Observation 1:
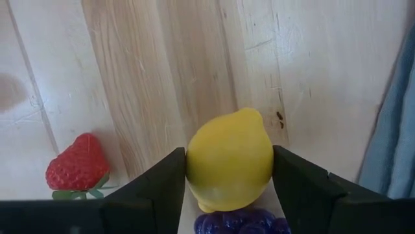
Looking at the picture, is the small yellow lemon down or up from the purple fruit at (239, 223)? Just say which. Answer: up
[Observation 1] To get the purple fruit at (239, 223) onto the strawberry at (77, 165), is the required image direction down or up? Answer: up
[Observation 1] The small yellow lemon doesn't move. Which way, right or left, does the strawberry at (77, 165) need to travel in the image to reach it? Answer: right
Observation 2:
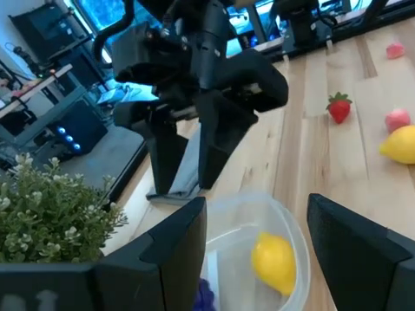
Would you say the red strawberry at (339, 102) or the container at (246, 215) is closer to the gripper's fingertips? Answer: the container
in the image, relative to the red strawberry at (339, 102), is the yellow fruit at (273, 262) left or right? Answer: left
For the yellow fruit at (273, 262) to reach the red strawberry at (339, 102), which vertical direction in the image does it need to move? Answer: up
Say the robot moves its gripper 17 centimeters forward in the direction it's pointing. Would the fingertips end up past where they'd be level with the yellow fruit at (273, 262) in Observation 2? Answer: yep
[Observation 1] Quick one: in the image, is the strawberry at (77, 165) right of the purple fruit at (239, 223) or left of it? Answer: left
